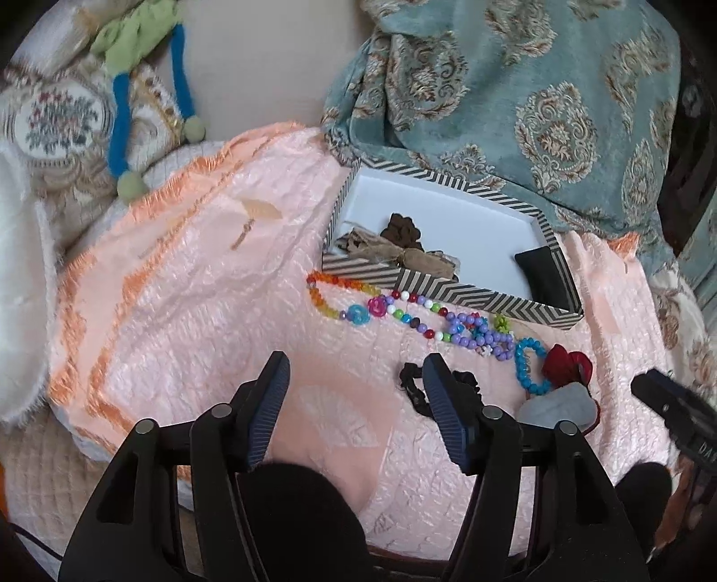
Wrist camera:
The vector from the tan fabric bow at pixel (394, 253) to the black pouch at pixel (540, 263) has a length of 0.21 meters.
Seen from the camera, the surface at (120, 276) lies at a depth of 0.26 meters.
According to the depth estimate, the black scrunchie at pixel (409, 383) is 0.22 meters from the camera.
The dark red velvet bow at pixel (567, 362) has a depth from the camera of 0.23 meters.
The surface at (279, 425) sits 0.19 meters from the camera.
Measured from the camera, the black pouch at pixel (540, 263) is 0.31 meters away.
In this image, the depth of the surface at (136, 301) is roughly 0.24 meters.
